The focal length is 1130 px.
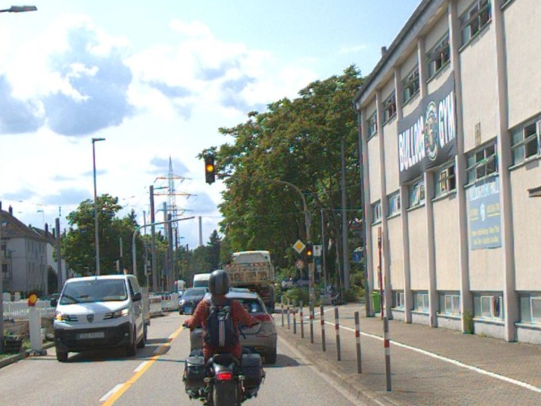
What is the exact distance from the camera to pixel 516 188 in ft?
76.6

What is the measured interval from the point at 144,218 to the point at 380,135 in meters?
33.1

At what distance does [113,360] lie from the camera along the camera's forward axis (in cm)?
2577

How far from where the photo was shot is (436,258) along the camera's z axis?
31.9 m

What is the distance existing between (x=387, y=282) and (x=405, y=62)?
8518 mm

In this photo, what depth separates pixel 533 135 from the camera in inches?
864

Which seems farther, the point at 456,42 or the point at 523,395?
the point at 456,42

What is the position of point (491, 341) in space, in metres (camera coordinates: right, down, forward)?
(4.69, 2.79, 24.00)

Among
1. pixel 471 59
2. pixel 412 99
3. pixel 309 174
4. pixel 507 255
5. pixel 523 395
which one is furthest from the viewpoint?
pixel 309 174

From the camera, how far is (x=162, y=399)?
1547cm

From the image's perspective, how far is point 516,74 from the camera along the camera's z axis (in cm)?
2310

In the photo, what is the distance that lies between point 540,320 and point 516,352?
214 centimetres

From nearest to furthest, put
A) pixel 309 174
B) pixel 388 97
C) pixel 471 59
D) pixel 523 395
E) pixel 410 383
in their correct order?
pixel 523 395
pixel 410 383
pixel 471 59
pixel 388 97
pixel 309 174

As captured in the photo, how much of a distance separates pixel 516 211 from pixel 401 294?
15.8m

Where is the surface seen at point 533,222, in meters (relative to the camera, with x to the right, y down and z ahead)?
(5.14, 0.38, 22.20)

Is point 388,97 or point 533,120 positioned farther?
point 388,97

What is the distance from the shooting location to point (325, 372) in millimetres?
20455

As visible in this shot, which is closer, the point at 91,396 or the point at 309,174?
the point at 91,396

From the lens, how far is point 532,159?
2196 centimetres

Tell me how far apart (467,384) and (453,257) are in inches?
567

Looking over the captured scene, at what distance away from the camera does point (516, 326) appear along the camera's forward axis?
77.6 feet

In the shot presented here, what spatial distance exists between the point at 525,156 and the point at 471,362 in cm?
532

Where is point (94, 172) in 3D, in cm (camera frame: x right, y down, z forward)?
(-861, -145, 5563)
